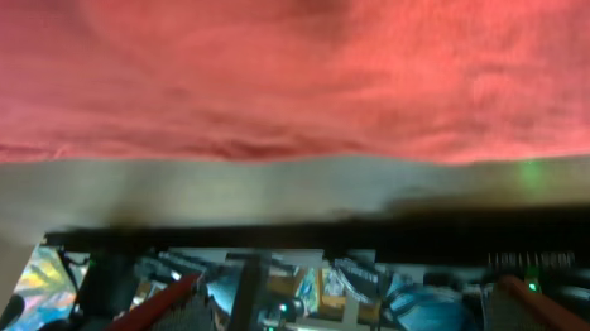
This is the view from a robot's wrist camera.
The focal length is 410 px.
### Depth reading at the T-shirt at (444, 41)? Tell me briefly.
Estimated at 11.5 centimeters.

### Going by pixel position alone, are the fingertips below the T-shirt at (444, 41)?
Yes.

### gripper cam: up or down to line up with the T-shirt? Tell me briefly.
Up, as the camera sees it.

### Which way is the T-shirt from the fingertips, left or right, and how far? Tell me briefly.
Approximately 2.7 centimeters right.

